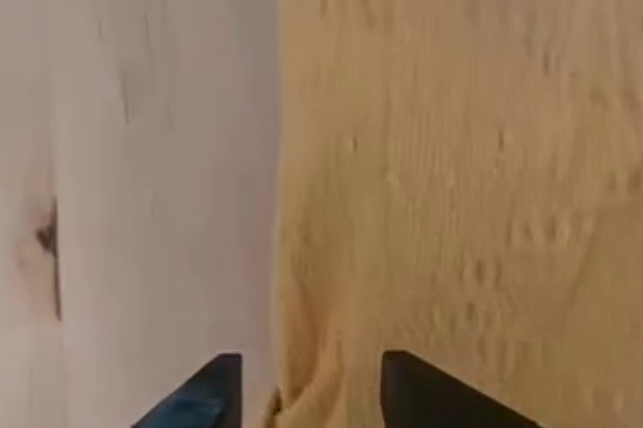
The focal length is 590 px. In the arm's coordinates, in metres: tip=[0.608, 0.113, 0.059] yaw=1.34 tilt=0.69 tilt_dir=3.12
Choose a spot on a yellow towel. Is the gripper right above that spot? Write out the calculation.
Yellow towel: at (560, 168)
Where the gripper would land: (329, 408)
Gap right in the image ~ 0.063 m
Gap up in the image ~ 0.061 m
Image right, in the arm's axes = (cos(yaw), sin(yaw)) = (cos(1.34), sin(1.34)) = (0.229, 0.973)
Image up, in the arm's axes = (-sin(yaw), cos(yaw)) = (-0.973, 0.229)
Move = gap right * image right + gap up * image up = 0.063 * (0.229, 0.973) + 0.061 * (-0.973, 0.229) = (-0.045, 0.075) m
New position = tip + move = (0.608, 0.113) + (-0.045, 0.075) = (0.563, 0.188) m
Length of the move = sqrt((-0.045)**2 + 0.075**2) = 0.087 m
Lined up (within 0.02 m)? 0.087 >= 0.02, so no
